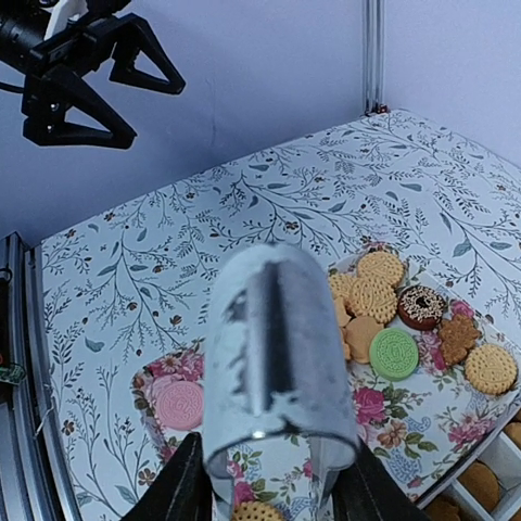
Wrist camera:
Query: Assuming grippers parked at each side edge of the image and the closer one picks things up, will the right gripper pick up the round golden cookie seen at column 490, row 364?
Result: yes
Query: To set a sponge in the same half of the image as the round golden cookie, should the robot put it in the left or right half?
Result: right
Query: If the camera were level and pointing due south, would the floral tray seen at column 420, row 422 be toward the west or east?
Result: west
